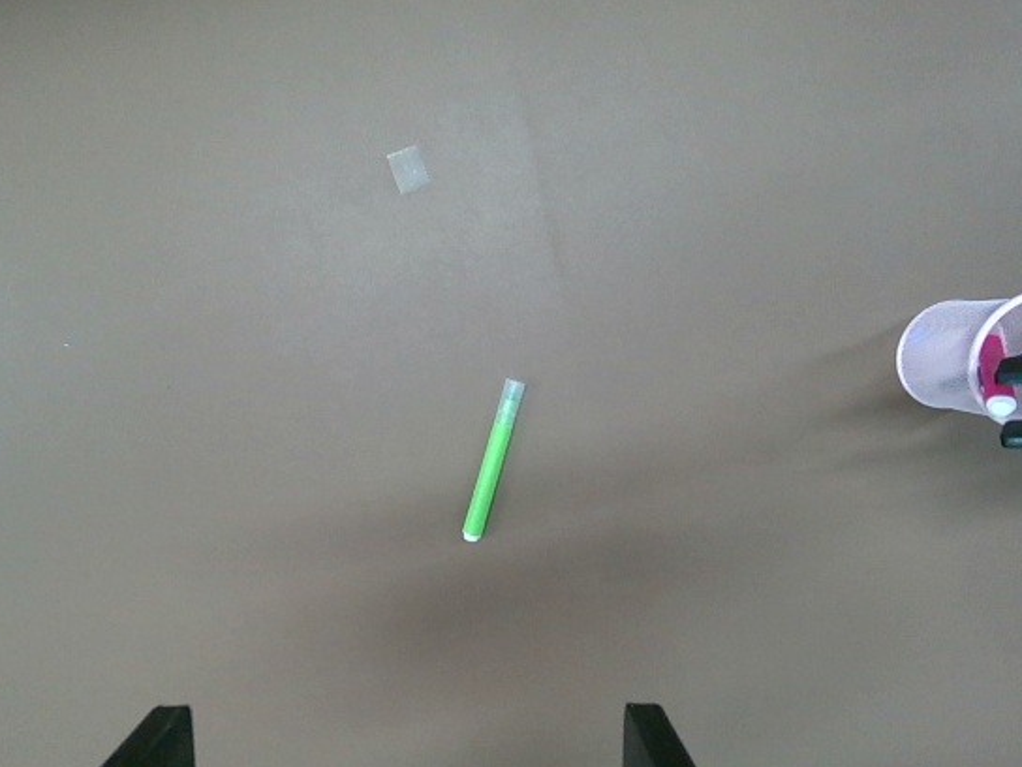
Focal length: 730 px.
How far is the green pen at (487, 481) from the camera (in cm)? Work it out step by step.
Actual span ≈ 13.0 cm
Opposite edges: (470, 541), (516, 382)
Span in pixels = √((516 - 470)² + (541 - 382)²) = 166 px
Depth = focal length · actual span / span in pixels = 730 · 13.0 / 166 = 57.2 cm
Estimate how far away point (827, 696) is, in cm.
59.6
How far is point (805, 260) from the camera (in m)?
0.54
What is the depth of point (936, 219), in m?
0.53
